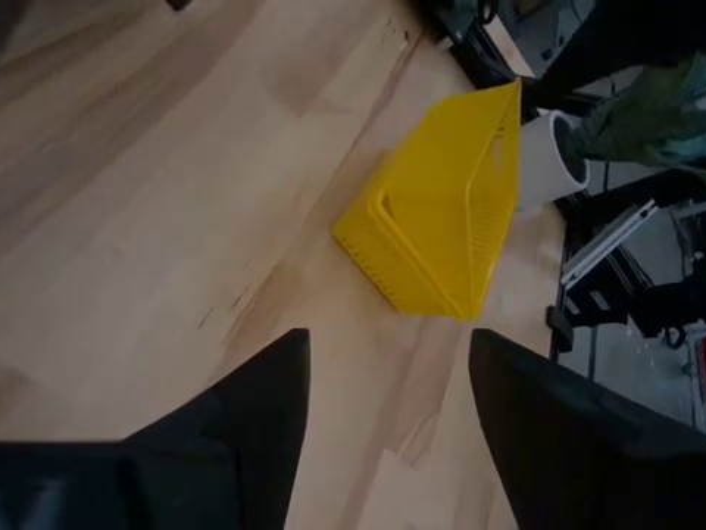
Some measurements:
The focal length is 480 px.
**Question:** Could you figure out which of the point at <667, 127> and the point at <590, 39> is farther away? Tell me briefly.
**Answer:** The more distant is the point at <667, 127>.

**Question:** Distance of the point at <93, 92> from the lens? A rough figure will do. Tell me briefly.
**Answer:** It's about 27cm away.

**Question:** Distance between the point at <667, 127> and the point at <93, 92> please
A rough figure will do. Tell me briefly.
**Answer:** About 52cm, straight-line.

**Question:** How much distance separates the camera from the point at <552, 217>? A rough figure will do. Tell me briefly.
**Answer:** 69cm from the camera.

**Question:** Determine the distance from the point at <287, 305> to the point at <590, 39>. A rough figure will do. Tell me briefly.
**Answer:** Around 24cm.

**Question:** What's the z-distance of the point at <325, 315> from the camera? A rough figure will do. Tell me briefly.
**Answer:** That's 35cm.

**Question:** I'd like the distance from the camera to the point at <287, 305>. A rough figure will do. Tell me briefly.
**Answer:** It's 32cm away.

